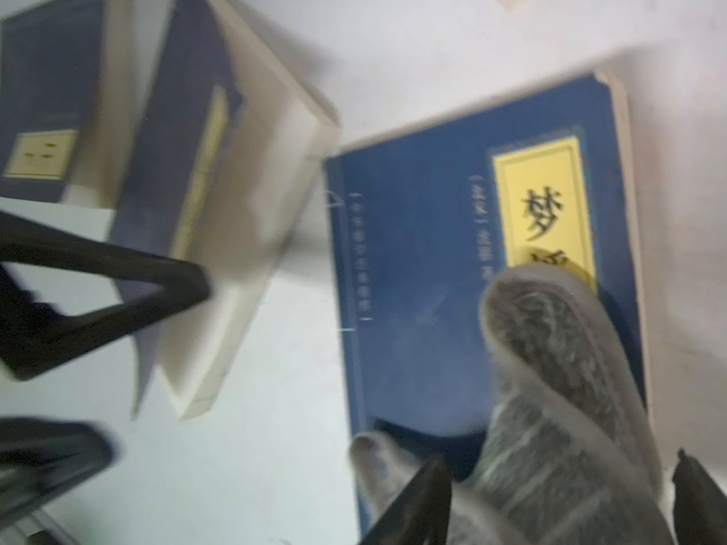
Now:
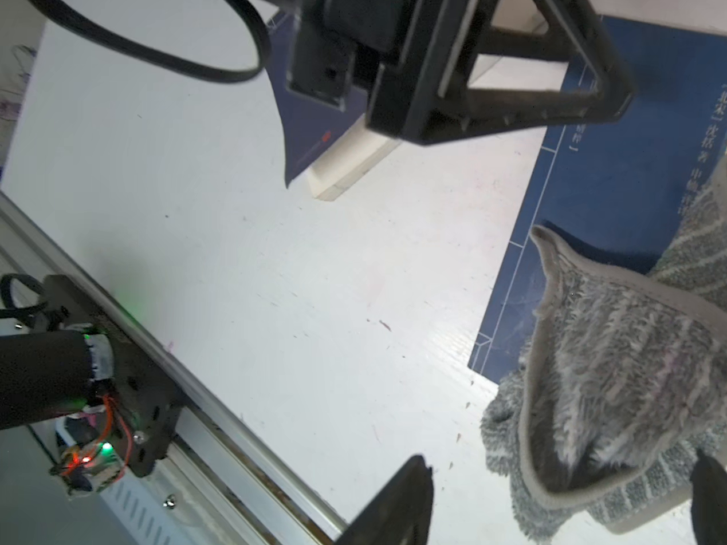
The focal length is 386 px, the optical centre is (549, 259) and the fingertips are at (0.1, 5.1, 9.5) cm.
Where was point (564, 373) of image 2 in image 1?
out of view
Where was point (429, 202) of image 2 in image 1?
[285, 393]
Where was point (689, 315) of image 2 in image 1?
out of view
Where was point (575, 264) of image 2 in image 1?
[401, 478]
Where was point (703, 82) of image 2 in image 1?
[450, 184]
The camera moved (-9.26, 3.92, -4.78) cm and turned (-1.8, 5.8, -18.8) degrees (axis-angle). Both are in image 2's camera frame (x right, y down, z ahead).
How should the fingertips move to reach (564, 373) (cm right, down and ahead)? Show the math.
Match in image 1: out of view, so can't triangulate
Estimated depth ≈ 14.9 cm
Right of the camera ≈ 0.6 cm
Down from the camera ≈ 4.1 cm
Offset = (right, down, depth) - fingertips = (0.6, 4.1, 14.9) - (0.1, 5.1, 9.5) = (0.5, -1.0, 5.4) cm
Between the fingers? no
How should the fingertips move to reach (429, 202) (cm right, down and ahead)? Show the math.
Match in image 1: (285, 393)
Lens distortion: small
With the camera's turn undone = (285, 393) rotated by (1.8, -5.8, 18.8) degrees = (195, 285)
Disparity in x = 195 - 429 = -234 px
Pixels from centre = 195 - 549 = -354 px
Depth = (focal length × move right - pixels from centre × move ahead) / disparity = (386 × (-9.26) - (-354) × (-4.78)) / (-234) = (-3574.36 - 1692.12) / (-234) = -5266.48 / (-234) = 22.5 cm
Right of the camera ≈ -7.0 cm
Down from the camera ≈ -3.1 cm
Offset = (right, down, depth) - fingertips = (-7.0, -3.1, 22.5) - (0.1, 5.1, 9.5) = (-7.1, -8.2, 13.0) cm
Between the fingers? no
